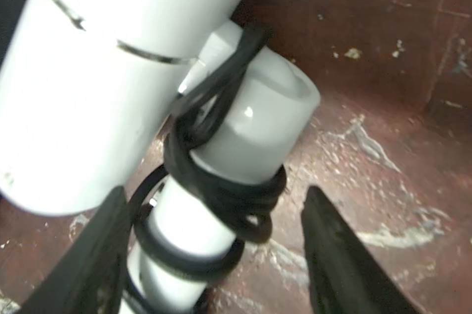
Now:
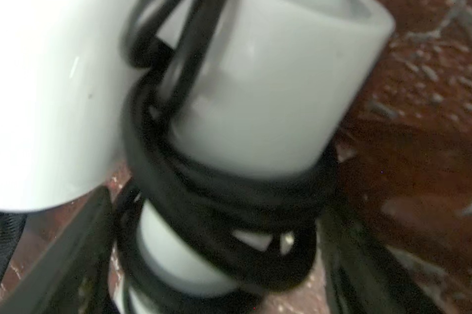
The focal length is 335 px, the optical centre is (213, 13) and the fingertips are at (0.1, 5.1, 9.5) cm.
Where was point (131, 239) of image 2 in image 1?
[144, 224]
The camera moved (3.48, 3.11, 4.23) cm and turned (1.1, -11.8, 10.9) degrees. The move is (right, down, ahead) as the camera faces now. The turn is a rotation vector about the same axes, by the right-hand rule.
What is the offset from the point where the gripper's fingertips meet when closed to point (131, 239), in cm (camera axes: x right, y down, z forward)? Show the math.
In image 1: (144, 224)
Lens distortion: small
Without the rotation = (144, 224) rotated by (-1.1, 11.8, -10.9) degrees = (255, 234)
Shift in x = 255 - 131 = 124 px
Pixels from centre = 255 - 213 = 42 px
Depth = (focal length * move right - pixels from centre * move ahead) / shift = (335 * 3.48 - 42 * 4.23) / 124 = (1165.8 - 177.66) / 124 = 988.14 / 124 = 8.0 cm
Right of the camera ~ -1.9 cm
Down from the camera ~ 5.0 cm
Offset = (right, down, depth) - fingertips = (-1.9, 5.0, 8.0) - (0.1, 5.1, 9.5) = (-2.0, -0.1, -1.5) cm
Would the fingertips close on that exact spot? maybe
